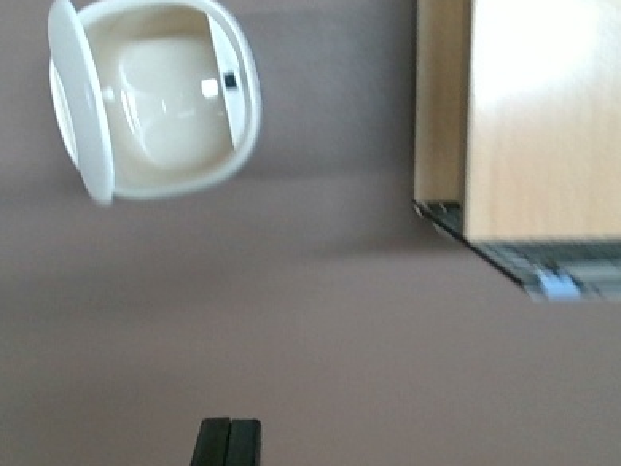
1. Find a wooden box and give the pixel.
(586, 34)
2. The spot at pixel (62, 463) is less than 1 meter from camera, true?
yes
